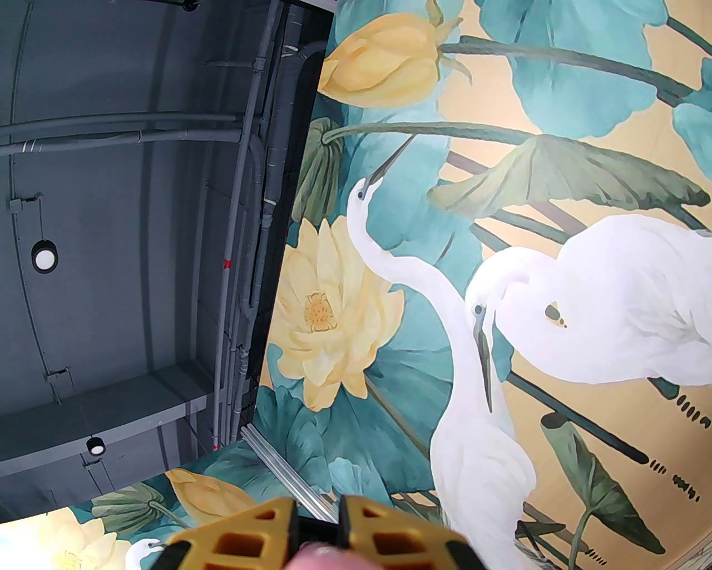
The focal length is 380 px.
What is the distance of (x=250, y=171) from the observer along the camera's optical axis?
91.10 inches

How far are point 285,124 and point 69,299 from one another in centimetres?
207.1

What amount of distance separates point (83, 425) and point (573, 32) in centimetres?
375.1

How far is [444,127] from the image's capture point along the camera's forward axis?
1.369 ft

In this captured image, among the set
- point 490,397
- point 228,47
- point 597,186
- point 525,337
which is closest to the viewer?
point 597,186

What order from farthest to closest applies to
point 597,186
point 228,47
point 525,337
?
1. point 228,47
2. point 525,337
3. point 597,186

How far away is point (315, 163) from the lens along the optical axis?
1.964 feet

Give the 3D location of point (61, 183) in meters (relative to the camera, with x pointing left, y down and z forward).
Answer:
(1.746, -0.709, 1.966)

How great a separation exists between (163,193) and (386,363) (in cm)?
249.8

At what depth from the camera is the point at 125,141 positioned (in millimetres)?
2009

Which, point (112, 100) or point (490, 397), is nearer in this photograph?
point (490, 397)

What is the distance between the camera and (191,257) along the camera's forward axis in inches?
118.82

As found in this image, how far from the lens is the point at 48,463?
2.54 metres

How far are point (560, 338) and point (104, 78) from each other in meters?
2.70

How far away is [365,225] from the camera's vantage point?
1.800ft

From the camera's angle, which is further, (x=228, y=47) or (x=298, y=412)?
(x=228, y=47)

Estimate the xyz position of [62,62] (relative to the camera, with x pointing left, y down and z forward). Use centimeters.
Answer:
(166.5, -145.9, 155.9)

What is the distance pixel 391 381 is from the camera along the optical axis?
57.1cm

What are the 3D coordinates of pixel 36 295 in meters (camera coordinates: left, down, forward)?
(2.149, 0.054, 2.183)

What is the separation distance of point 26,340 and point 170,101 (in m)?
2.20

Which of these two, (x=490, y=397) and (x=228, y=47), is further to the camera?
(x=228, y=47)

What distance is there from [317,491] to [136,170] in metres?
2.39

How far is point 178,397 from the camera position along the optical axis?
10.803ft
